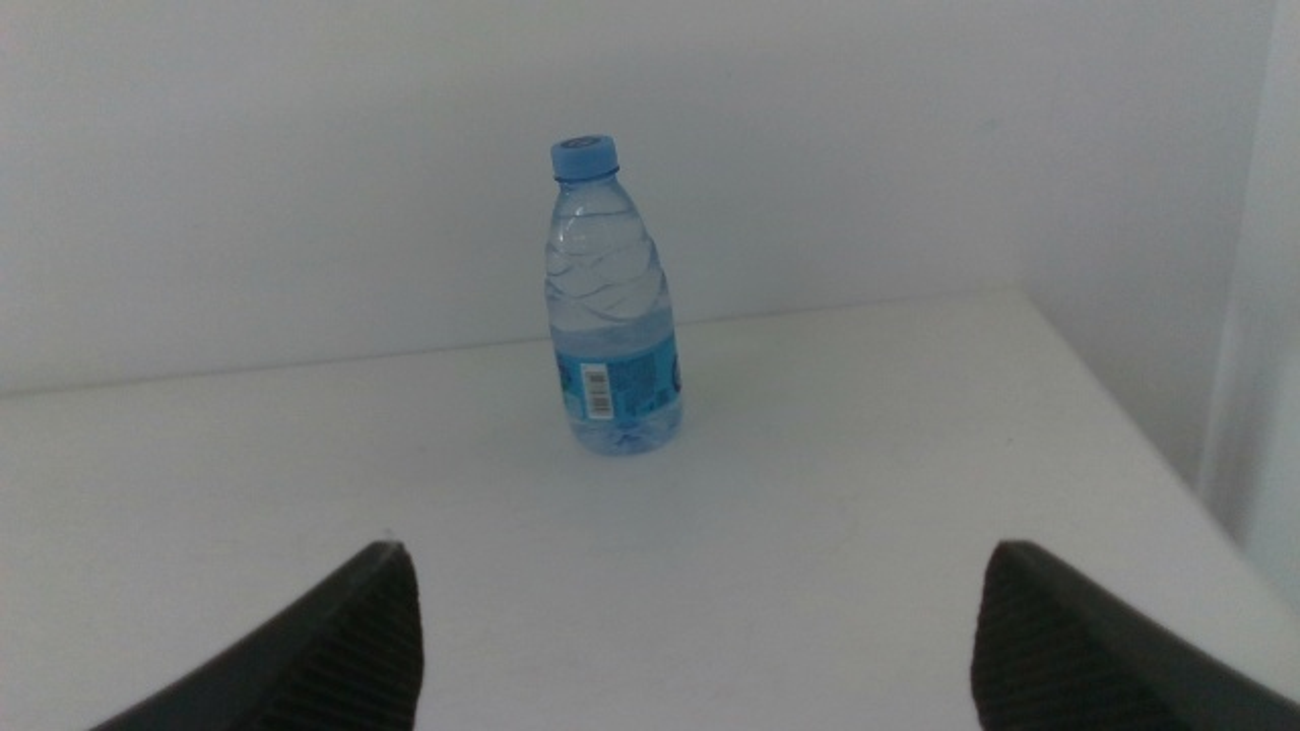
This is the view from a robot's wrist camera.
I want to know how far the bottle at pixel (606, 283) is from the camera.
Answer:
17.7 inches
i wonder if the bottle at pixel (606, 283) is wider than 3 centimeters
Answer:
yes
